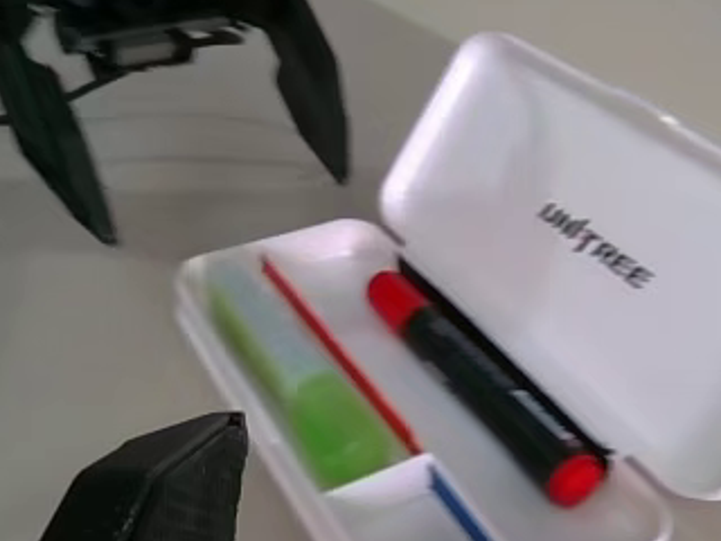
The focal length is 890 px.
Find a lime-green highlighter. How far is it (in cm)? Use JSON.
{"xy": [343, 442], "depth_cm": 29.4}
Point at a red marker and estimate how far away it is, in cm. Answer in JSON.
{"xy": [555, 458], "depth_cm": 27.6}
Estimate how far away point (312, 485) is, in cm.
27.3
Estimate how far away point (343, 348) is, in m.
0.341
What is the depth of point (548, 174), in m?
0.319
